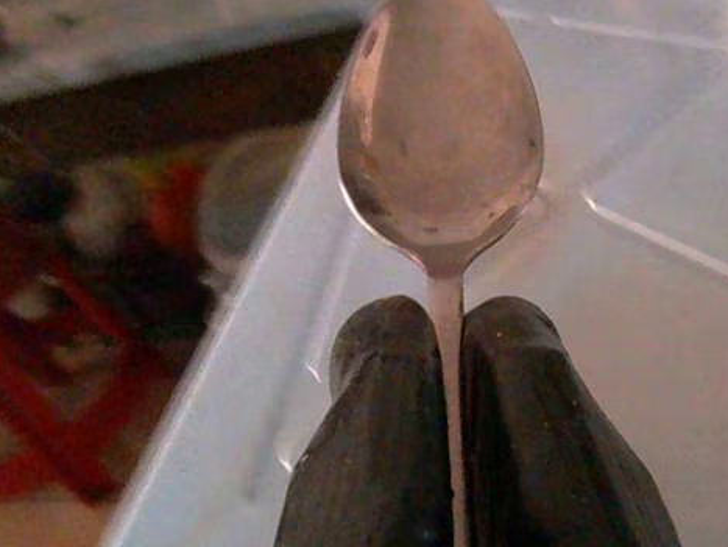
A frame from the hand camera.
Input: What distance is there between the metal spoon seen at [440, 128] and the spot at [388, 78], in centimetres? Just the number.
Output: 1.4
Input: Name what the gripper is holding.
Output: a metal spoon
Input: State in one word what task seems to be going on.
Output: grasping
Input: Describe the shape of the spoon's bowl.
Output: oval, like an egg
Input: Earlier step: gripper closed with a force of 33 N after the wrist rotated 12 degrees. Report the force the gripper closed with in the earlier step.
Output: 33 N
